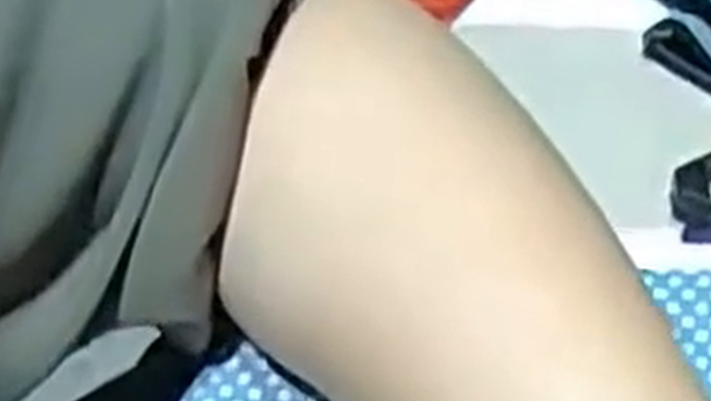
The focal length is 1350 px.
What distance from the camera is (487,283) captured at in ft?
0.844

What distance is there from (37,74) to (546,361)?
0.361 ft

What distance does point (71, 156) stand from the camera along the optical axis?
266mm

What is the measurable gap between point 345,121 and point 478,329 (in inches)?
2.32

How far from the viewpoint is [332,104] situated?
28.8cm

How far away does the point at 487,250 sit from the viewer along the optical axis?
26.2 cm

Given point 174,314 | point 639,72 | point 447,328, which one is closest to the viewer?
point 447,328

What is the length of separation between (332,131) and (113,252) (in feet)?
0.169

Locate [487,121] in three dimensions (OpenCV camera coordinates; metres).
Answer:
(0.028, -0.016, 0.283)

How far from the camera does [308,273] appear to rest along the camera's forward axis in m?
0.266

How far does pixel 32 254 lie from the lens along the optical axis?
0.268m

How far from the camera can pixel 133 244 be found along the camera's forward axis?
277 mm

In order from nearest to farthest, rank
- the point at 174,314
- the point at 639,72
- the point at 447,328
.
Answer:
the point at 447,328
the point at 174,314
the point at 639,72

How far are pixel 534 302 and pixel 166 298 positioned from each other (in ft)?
0.260

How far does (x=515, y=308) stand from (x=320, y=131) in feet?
0.195

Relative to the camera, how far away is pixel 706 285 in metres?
0.326

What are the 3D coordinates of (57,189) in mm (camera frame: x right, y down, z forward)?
(-58, -2, 266)

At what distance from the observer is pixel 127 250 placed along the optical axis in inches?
10.90

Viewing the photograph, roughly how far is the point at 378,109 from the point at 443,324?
0.182 ft

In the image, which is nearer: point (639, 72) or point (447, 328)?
point (447, 328)

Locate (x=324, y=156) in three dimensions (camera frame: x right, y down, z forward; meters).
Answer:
(-0.006, -0.009, 0.280)

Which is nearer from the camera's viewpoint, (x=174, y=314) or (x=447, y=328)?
(x=447, y=328)
